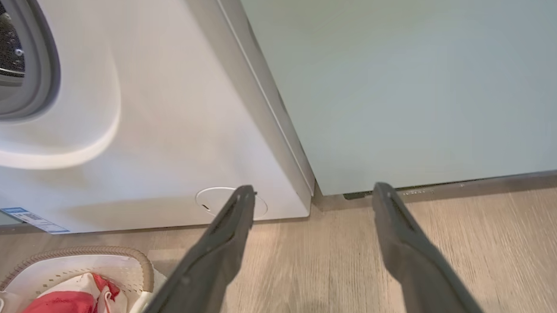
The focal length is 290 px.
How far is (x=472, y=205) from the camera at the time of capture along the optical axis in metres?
0.43

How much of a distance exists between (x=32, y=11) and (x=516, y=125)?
0.47m

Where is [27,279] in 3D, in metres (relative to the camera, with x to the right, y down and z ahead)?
(-0.376, 0.184, 0.468)

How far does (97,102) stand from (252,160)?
180mm

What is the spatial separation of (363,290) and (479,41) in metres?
0.35

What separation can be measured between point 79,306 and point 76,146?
23.3cm

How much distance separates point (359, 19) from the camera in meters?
0.21

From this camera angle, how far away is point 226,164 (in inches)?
14.94

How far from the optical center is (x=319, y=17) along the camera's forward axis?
0.699ft

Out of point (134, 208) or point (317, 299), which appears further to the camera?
point (134, 208)

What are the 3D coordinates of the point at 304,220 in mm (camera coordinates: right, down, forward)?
(45, 112, 510)

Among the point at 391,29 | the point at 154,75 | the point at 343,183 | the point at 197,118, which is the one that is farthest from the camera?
the point at 343,183

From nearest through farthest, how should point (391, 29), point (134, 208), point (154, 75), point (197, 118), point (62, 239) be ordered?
point (391, 29) → point (154, 75) → point (197, 118) → point (134, 208) → point (62, 239)

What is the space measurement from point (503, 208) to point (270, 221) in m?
0.38

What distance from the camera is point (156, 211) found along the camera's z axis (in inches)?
20.24

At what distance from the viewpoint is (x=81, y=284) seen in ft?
1.53

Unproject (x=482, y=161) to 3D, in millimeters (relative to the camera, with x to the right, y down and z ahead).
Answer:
(251, 7, 331)

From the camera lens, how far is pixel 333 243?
1.532ft

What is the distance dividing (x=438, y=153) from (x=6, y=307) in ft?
2.10

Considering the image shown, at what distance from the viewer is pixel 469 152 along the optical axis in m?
0.32

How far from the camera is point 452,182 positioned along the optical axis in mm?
380

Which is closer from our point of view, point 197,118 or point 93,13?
point 93,13

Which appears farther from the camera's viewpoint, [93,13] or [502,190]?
[502,190]
